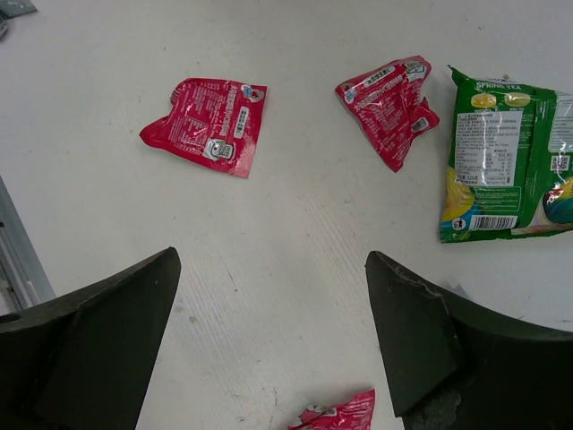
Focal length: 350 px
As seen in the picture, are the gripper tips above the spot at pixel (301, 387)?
Yes.
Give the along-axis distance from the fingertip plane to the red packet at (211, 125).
About 19.9 cm, forward only.
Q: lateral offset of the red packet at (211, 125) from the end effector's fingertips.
Something like 6.7 cm left.
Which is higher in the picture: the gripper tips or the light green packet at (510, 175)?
In the picture, the light green packet at (510, 175) appears higher than the gripper tips.
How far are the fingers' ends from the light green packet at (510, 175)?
Looks like 24.1 cm.
